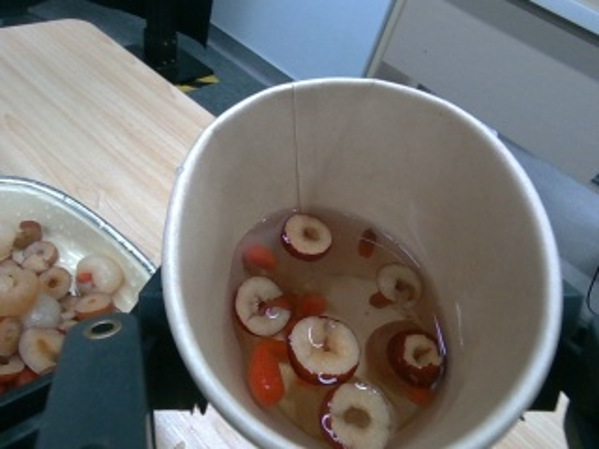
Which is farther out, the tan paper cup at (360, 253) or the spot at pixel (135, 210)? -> Between the tan paper cup at (360, 253) and the spot at pixel (135, 210), the object deeper in the scene is the spot at pixel (135, 210).
